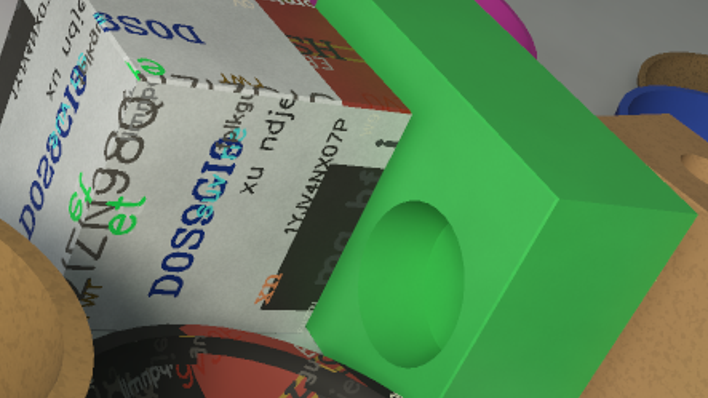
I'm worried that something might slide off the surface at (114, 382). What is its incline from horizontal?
~44 degrees
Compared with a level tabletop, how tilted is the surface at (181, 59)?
~0 degrees
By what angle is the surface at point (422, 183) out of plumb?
~0 degrees
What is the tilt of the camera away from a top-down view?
~64 degrees
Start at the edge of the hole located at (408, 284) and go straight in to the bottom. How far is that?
~2 cm
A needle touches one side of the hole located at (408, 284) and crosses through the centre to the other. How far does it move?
~4 cm
